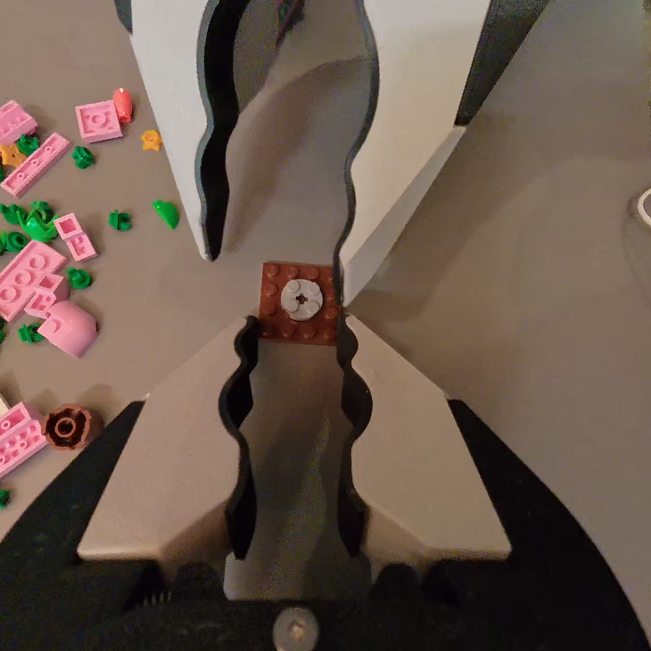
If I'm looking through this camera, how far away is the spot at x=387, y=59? 9.1 centimetres.
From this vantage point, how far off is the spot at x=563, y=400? 15.7 centimetres.
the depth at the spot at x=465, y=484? 7.4 centimetres.
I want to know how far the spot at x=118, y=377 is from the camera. 14.1 centimetres.
